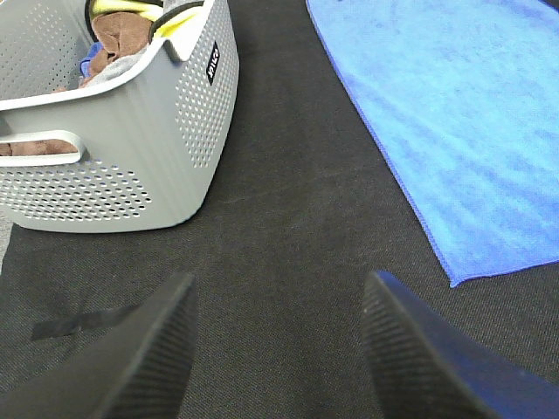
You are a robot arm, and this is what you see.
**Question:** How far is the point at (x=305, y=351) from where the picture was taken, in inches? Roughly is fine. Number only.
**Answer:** 14

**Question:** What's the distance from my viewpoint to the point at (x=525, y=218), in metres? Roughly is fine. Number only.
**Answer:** 0.41

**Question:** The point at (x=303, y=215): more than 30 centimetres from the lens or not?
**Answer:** yes

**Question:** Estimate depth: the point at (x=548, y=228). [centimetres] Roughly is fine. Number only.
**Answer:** 40

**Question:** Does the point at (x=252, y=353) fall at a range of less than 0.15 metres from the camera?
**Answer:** no

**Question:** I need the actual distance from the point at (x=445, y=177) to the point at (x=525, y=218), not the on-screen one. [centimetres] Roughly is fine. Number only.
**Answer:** 8

